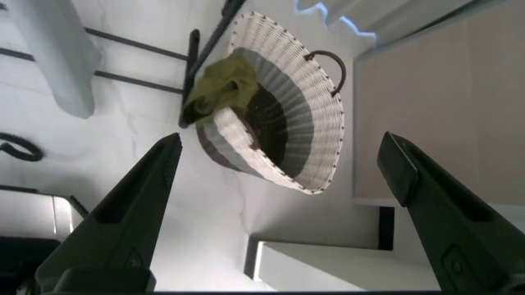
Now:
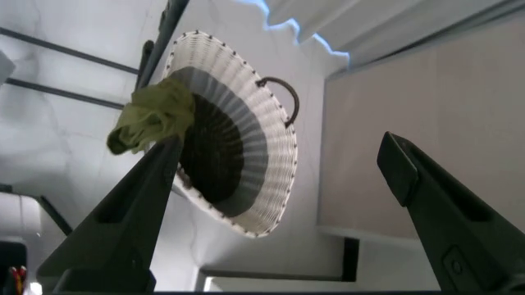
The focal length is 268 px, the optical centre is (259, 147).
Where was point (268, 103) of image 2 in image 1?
[315, 75]
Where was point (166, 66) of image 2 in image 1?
[231, 44]
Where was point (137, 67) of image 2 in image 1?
[186, 54]
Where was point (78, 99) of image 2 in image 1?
[140, 85]
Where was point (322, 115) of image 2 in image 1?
[352, 94]
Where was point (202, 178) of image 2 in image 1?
hidden
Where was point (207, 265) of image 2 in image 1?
[255, 233]
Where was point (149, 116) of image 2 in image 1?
[225, 84]
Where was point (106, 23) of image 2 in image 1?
[158, 16]
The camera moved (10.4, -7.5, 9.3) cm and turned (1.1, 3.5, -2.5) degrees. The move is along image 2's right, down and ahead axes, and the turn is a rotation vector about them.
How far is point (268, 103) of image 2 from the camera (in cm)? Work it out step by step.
Match in image 1: (315, 75)
Lens distortion: small
Corrected for the turn = (315, 75) rotated by (-1.1, -3.5, 2.5) degrees = (301, 83)
Shift in x = 301 - 268 = 33 px
Pixels from centre = 301 - 259 = 42 px
Depth = (focal length · move right - pixels from centre · move ahead) / shift = (268 · 10.4 - 42 · 9.3) / 33 = (2787.2 - 390.6) / 33 = 2396.6 / 33 = 72.6 cm
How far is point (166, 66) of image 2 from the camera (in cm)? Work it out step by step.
Match in image 1: (231, 44)
Lens distortion: small
Corrected for the turn = (231, 44) rotated by (-1.1, -3.5, 2.5) degrees = (219, 48)
Shift in x = 219 - 166 = 53 px
Pixels from centre = 219 - 259 = -40 px
Depth = (focal length · move right - pixels from centre · move ahead) / shift = (268 · 10.4 - (-40) · 9.3) / 53 = (2787.2 - (-372)) / 53 = 3159.2 / 53 = 59.6 cm
